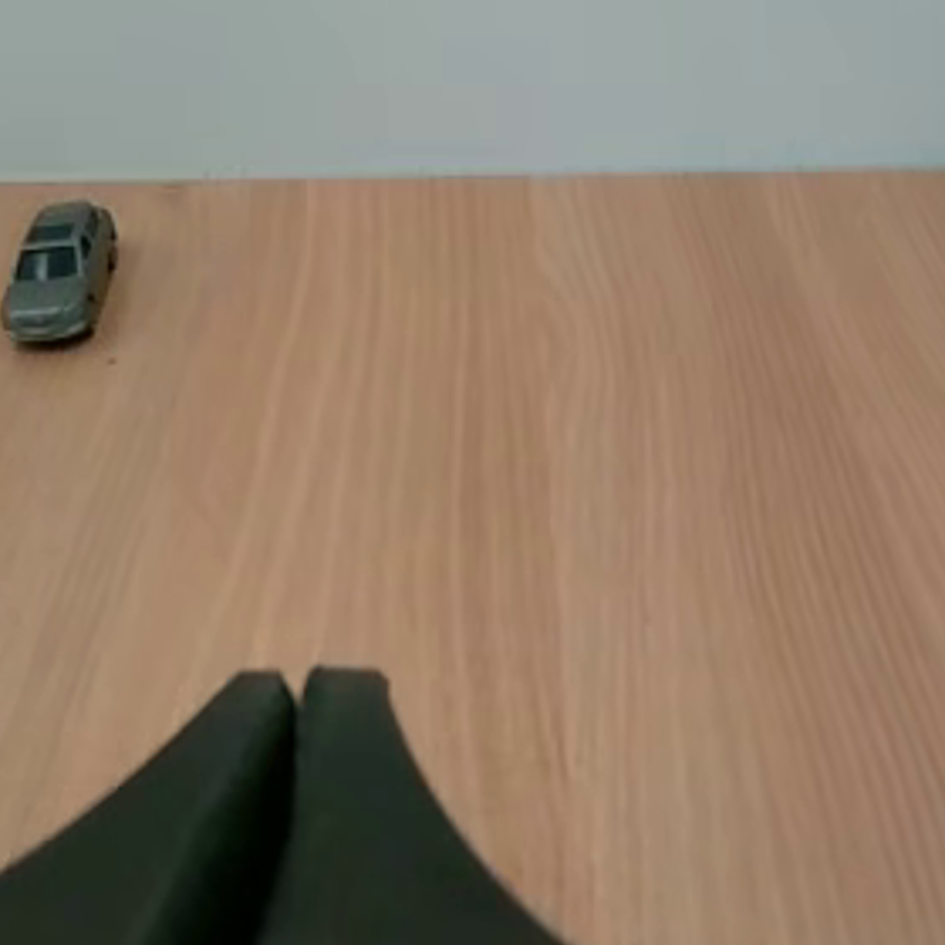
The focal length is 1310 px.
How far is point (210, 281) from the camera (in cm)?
43.0
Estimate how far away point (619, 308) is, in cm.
41.0
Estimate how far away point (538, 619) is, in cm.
30.2
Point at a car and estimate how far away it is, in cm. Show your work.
Pixel: (72, 251)
Edges: (17, 259), (106, 291)
Size in pixels = √((106 - 17)² + (291 - 259)²) = 95 px
True size ≈ 2.9 cm
Distance from the camera = focal length · true size / size in pixels = 1310 · 2.9 / 95 = 40.0 cm
